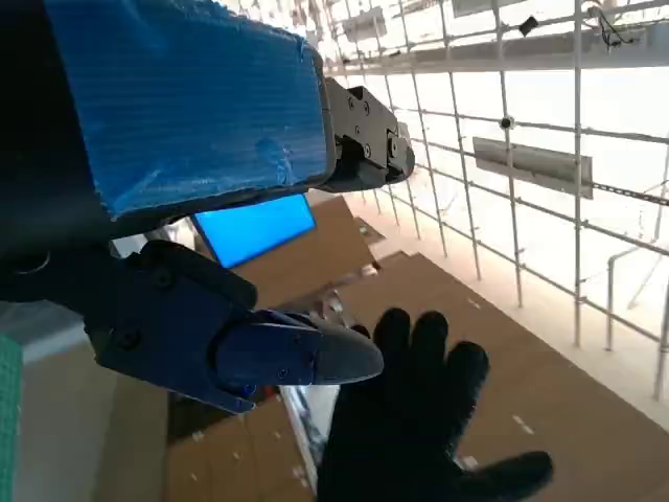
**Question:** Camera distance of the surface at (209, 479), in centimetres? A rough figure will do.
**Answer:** Depth: 220 centimetres.

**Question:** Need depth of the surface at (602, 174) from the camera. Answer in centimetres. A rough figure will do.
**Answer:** That's 250 centimetres.

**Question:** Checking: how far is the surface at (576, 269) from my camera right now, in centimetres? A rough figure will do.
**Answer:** Close to 282 centimetres.

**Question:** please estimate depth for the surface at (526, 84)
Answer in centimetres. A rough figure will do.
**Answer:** Its depth is about 272 centimetres.

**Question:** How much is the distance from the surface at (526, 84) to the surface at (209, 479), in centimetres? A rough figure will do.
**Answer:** I'd say 311 centimetres.

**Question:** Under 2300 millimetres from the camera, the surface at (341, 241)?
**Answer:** No

